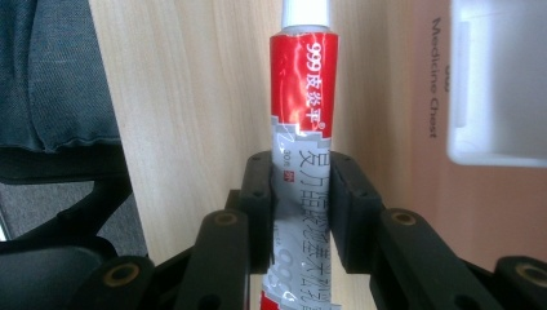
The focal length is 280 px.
1. Report the depth value at the spot at pixel <151, 106>.
174 mm.
2. Report the depth value at the spot at pixel <512, 261>.
58 mm.
3. Report the depth value at the spot at pixel <358, 238>.
73 mm.
